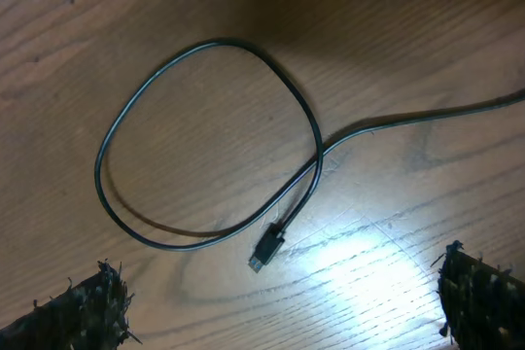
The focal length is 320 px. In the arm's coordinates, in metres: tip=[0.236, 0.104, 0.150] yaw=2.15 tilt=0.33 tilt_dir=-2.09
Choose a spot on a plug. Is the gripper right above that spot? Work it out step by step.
Plug: pixel (271, 241)
Spot straight below the gripper: (302, 194)
Offset right in the image ≈ -0.026 m
Offset up in the image ≈ -0.043 m
Image right, in the arm's axes = (cos(yaw), sin(yaw)) = (cos(2.15), sin(2.15)) = (-0.547, 0.837)
Image up, in the arm's axes = (-sin(yaw), cos(yaw)) = (-0.837, -0.547)
Move = offset right × image right + offset up × image up = -0.026 × (-0.547, 0.837) + (-0.043) × (-0.837, -0.547) = (0.050, 0.002) m
Goal = tip + move = (0.236, 0.104) + (0.050, 0.002) = (0.286, 0.106) m
Length of the move = √(0.050² + 0.002²) = 0.050 m
Lined up (within 0.02 m)? 0.050 ≥ 0.02, so no
